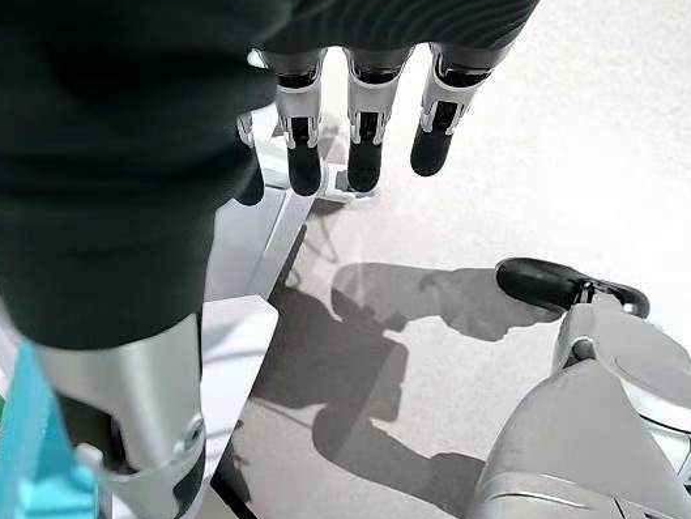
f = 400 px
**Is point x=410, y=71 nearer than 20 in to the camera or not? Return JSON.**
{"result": false}

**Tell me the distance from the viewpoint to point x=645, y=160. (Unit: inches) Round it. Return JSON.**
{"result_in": 23}

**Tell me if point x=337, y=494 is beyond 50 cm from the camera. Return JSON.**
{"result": true}

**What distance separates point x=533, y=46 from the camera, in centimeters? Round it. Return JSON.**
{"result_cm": 66}

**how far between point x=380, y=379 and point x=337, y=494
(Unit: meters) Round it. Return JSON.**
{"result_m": 0.28}

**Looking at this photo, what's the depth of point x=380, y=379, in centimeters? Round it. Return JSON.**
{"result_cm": 79}

